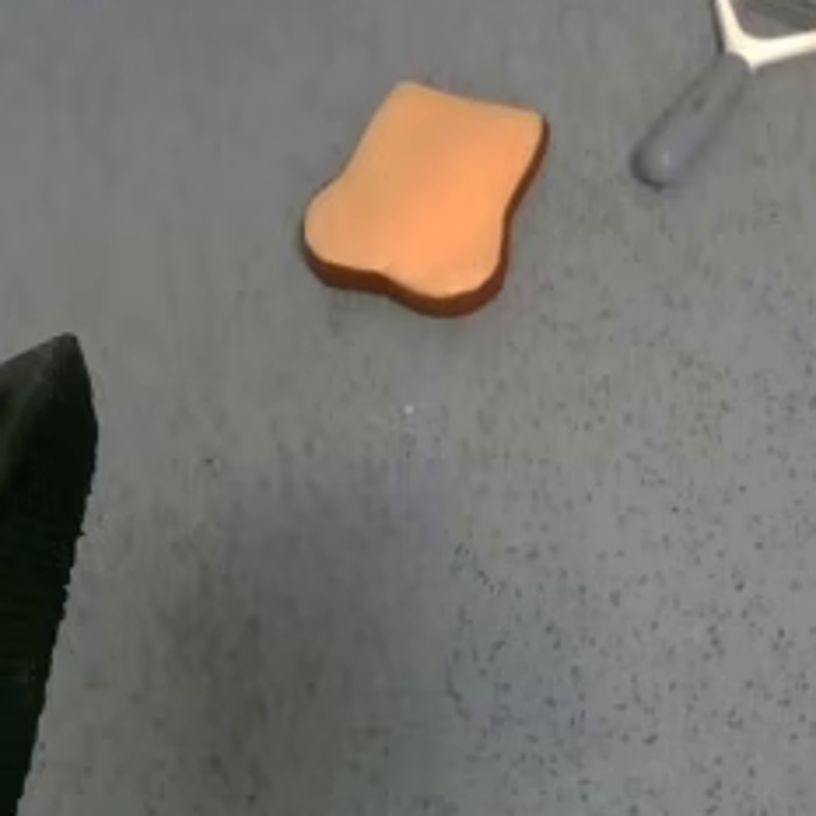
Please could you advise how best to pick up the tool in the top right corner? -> Grip it by its grey handle
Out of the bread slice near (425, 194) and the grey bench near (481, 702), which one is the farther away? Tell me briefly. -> The bread slice, by depth.
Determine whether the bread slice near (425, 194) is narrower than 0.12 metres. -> yep
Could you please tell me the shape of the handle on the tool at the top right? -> Long with a rounded end
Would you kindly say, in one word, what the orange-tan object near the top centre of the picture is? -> Bread
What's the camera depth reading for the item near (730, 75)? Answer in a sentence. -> It's about 0.554 metres away.
